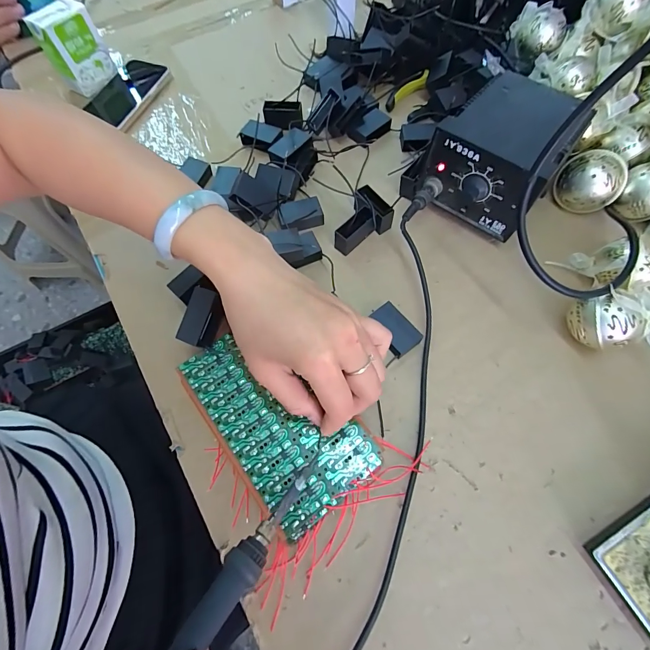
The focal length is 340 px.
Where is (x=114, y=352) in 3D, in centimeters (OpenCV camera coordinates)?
(-47.2, 6.2, 76.9)

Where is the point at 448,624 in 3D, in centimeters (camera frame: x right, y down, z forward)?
(8.9, 21.6, 24.8)

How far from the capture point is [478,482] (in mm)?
285

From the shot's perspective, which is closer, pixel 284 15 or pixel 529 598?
pixel 529 598

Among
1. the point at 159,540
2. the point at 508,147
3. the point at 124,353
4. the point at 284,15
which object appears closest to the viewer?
the point at 508,147

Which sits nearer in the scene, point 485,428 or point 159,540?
point 485,428

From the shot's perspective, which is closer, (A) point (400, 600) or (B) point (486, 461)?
(A) point (400, 600)

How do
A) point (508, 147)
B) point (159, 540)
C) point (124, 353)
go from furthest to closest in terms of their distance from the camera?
point (124, 353) > point (159, 540) > point (508, 147)

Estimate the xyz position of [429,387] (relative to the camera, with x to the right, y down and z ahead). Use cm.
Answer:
(9.6, 5.8, 31.6)

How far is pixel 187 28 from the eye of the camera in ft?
1.83

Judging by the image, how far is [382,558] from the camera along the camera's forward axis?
0.26m

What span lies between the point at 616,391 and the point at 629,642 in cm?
18.5

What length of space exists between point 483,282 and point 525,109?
16.8 cm

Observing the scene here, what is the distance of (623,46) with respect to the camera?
42.6cm

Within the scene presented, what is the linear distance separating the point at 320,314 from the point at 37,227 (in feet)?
4.08

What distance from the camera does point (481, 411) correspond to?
1.015 feet

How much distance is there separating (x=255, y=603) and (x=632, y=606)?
0.867ft

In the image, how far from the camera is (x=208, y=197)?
0.23m

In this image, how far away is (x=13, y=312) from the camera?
120.5 cm

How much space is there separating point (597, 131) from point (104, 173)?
19.06 inches

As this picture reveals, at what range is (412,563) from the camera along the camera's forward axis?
0.26 m

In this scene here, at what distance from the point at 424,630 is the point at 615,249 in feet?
1.18

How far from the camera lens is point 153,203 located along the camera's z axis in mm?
225
